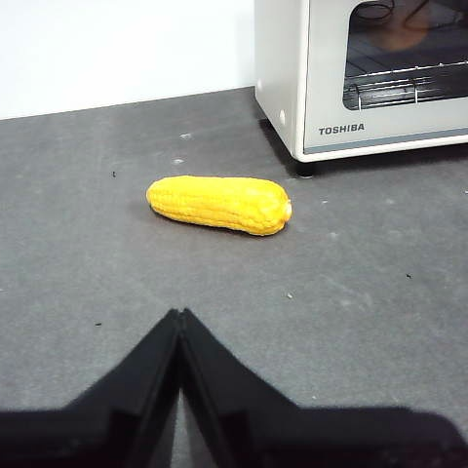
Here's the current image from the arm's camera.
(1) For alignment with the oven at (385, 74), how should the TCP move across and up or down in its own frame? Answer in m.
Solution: right by 0.174 m, up by 0.066 m
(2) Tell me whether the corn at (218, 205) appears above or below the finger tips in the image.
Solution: above
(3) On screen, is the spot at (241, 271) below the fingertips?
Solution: no
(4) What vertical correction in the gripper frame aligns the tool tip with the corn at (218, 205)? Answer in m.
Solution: down by 0.035 m
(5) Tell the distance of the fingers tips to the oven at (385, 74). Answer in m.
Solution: ~0.350 m
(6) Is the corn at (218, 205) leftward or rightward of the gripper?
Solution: right
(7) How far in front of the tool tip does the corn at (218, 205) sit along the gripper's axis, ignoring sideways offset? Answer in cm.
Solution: ~24.8 cm
